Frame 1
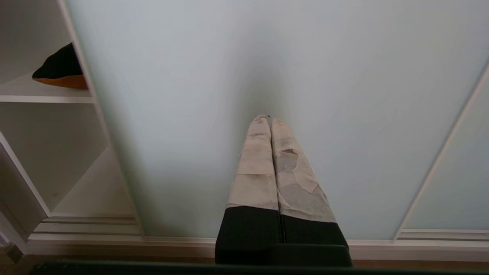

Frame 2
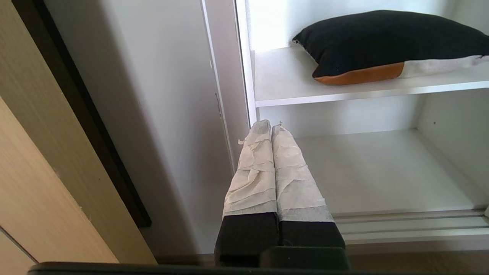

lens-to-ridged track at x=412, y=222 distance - 84.2cm
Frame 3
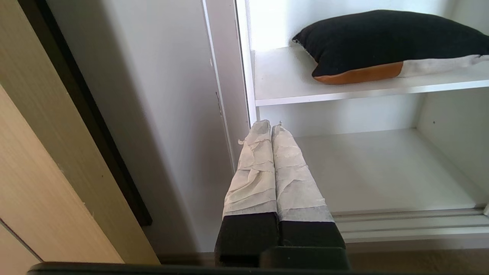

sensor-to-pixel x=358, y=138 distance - 109.6cm
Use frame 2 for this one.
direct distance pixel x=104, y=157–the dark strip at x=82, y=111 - 10.1cm
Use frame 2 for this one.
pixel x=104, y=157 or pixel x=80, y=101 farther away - Pixel x=104, y=157
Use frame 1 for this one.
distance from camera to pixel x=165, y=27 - 51.3cm
